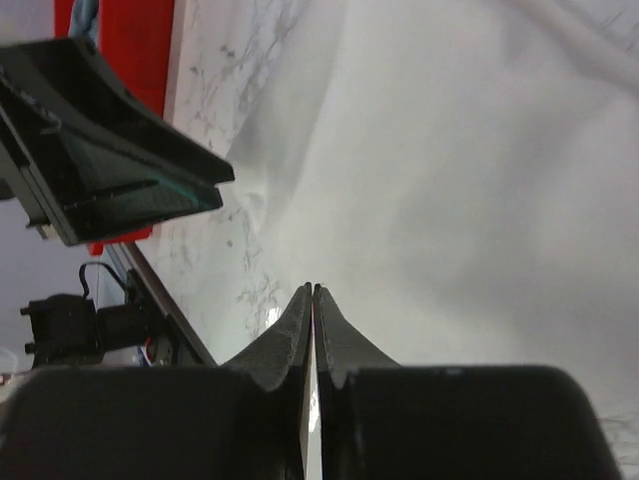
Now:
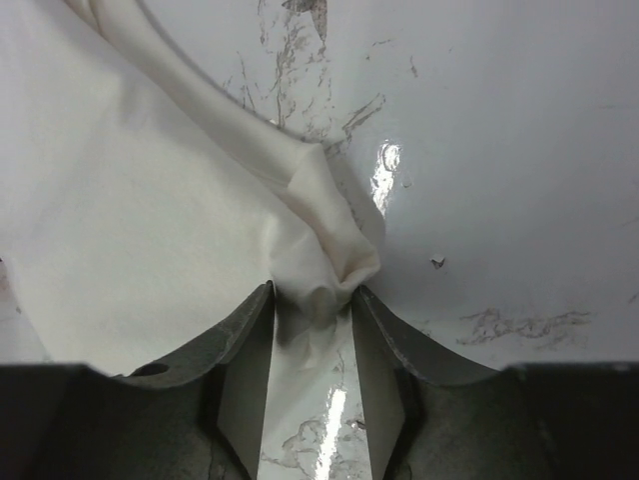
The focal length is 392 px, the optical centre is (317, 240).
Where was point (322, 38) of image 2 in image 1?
out of view
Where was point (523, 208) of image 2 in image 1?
out of view
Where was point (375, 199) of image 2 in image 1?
out of view
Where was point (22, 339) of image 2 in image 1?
[225, 270]
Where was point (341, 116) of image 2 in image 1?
out of view
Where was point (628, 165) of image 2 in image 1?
out of view
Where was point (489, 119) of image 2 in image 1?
out of view
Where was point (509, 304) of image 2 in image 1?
out of view
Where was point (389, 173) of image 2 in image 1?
out of view
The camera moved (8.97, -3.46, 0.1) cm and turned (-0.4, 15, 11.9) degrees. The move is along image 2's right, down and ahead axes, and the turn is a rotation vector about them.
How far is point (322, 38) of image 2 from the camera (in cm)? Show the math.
Same point in image 1: out of view, so can't triangulate
Depth by eye ≈ 13.9 cm
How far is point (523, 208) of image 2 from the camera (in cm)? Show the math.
Same point in image 1: out of view, so can't triangulate
Depth by eye ≈ 11.6 cm
